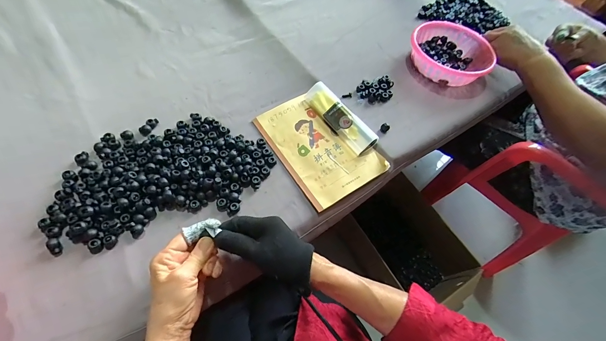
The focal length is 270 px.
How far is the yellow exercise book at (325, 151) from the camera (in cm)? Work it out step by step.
Edges: (289, 100), (354, 191)
Physical size: about 19.0 cm
Size in the image = sqrt((354 - 289)^2 + (191 - 100)^2) = 112 px
Distance from the camera = focal length * physical size / size in the image = 270 * 19.0 / 112 = 45.8 cm
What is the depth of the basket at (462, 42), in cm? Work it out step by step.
Edges: (410, 55), (496, 55)
Physical size: about 17.7 cm
Size in the image = 496 - 410 = 86 px
Distance from the camera = focal length * physical size / size in the image = 270 * 17.7 / 86 = 55.6 cm
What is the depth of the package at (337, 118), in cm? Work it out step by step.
Edges: (310, 88), (370, 147)
Physical size: about 14.9 cm
Size in the image = sqrt((370 - 310)^2 + (147 - 88)^2) = 84 px
Distance from the camera = focal length * physical size / size in the image = 270 * 14.9 / 84 = 47.9 cm
